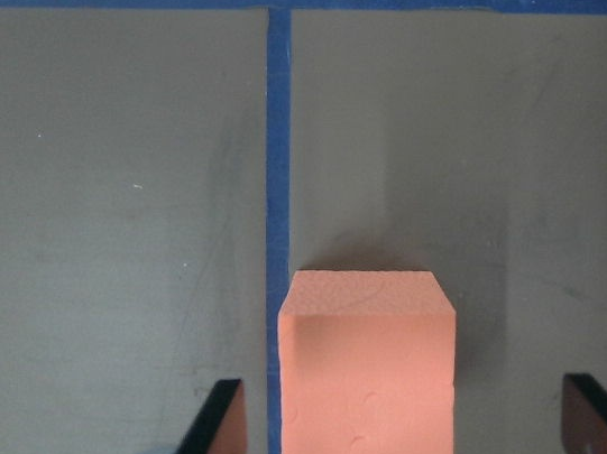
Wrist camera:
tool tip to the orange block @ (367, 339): 2 centimetres
